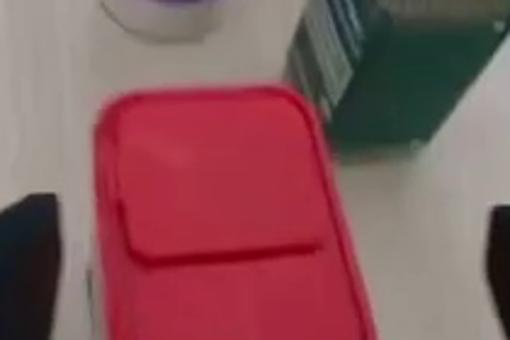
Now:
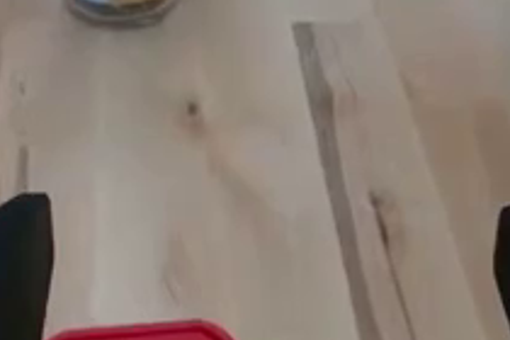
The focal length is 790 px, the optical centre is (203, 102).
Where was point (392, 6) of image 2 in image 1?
out of view
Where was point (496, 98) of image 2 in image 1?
out of view
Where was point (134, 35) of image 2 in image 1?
out of view
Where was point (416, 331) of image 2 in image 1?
out of view
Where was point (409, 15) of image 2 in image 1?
out of view
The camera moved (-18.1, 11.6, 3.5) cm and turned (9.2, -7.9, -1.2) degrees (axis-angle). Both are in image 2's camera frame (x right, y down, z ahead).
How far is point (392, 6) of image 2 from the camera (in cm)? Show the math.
Match in image 1: out of view, so can't triangulate
Depth ≈ 39.0 cm
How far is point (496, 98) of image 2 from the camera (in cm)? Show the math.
Match in image 1: out of view, so can't triangulate
Depth ≈ 35.0 cm
